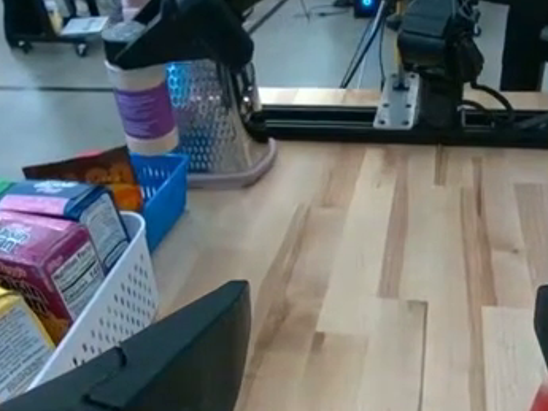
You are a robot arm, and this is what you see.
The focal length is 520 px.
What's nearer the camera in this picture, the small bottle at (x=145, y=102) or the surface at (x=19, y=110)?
It looks like the small bottle at (x=145, y=102) is nearer.
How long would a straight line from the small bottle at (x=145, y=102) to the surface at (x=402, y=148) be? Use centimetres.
Approximately 31 cm.
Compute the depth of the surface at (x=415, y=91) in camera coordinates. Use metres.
0.71 m or so.
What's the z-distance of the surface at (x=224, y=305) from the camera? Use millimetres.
95 mm or so.
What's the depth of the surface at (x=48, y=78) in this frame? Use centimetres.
It's 361 cm away.
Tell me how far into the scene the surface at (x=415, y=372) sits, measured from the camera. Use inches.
The camera is 14 in from the surface at (x=415, y=372).
